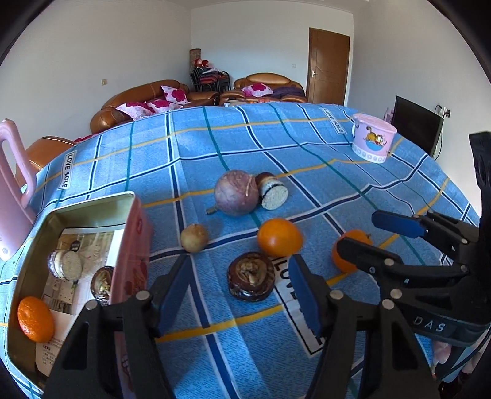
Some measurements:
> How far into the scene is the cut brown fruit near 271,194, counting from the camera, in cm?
The camera is 19.4 centimetres from the cut brown fruit near 271,194.
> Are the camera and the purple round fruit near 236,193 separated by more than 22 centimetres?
No
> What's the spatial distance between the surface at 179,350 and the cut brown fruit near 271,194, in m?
~0.166 metres
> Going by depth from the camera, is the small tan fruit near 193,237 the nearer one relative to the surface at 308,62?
Yes
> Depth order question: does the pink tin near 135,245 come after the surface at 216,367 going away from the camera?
Yes
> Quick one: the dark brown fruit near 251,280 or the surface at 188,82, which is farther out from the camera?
the surface at 188,82
